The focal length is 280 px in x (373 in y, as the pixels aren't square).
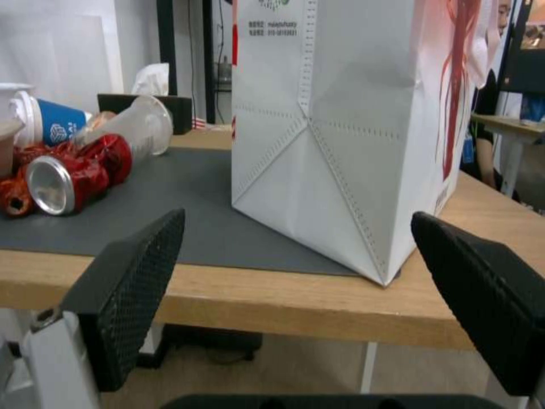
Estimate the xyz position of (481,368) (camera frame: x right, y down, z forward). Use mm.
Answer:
(862, 510, 1124)

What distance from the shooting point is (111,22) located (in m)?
0.770

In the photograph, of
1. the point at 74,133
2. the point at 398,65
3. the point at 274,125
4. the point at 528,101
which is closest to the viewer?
the point at 398,65

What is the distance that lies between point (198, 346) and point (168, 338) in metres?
0.127

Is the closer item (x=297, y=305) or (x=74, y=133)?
(x=297, y=305)

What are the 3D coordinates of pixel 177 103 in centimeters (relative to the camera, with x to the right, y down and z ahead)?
(-25.4, -20.1, 72.5)

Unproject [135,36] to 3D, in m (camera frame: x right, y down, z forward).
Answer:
(-0.429, -0.391, 0.844)

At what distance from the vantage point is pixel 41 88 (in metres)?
0.827

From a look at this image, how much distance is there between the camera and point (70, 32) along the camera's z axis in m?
0.770

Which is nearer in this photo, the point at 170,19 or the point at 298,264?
the point at 298,264

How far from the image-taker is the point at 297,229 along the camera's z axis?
0.270 metres

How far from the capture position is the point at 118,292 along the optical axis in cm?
7.3

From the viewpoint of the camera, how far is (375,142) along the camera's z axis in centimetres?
20.3

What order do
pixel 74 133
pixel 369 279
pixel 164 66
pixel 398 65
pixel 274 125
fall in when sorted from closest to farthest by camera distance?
1. pixel 398 65
2. pixel 369 279
3. pixel 274 125
4. pixel 74 133
5. pixel 164 66

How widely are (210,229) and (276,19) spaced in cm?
16.9

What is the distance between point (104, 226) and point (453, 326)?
1.077ft

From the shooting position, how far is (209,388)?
3.355 ft

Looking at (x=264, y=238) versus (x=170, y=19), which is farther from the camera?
(x=170, y=19)

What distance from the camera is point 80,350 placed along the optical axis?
65 mm

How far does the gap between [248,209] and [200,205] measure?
0.073 metres

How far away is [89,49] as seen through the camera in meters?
0.767

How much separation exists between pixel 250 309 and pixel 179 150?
1.519 ft

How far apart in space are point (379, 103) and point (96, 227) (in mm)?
292
